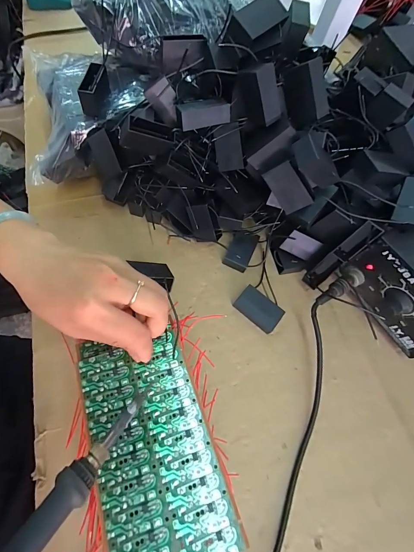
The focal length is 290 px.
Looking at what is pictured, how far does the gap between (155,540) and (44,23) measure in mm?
781

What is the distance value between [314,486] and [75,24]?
2.529 feet

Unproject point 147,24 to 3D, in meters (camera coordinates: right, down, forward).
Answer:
(-0.066, -0.275, 0.280)

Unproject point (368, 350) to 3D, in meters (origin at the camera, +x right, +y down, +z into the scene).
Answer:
(0.173, 0.076, 0.351)

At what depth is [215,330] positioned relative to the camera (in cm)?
33.3

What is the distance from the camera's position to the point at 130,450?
24.2 cm

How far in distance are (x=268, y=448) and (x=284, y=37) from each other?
0.391m

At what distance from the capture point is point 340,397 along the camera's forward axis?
330 mm

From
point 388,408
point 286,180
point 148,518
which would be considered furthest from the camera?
point 388,408

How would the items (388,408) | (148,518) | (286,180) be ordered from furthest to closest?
1. (388,408)
2. (286,180)
3. (148,518)

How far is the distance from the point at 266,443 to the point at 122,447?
13.9 centimetres

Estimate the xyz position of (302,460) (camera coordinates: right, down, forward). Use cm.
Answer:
(8.6, 16.7, 30.7)

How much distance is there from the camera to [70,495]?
7.32 inches

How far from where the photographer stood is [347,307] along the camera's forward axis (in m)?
0.367

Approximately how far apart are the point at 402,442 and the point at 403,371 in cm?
6.7

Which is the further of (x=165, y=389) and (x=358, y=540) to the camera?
(x=358, y=540)

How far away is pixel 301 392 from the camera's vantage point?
0.325m

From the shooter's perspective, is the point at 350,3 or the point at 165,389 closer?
the point at 165,389

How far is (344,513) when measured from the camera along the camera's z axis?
11.69 inches

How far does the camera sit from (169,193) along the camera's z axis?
33.3 centimetres

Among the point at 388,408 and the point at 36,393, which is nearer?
the point at 36,393

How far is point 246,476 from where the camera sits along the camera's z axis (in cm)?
29.4

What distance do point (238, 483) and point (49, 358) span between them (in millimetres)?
214
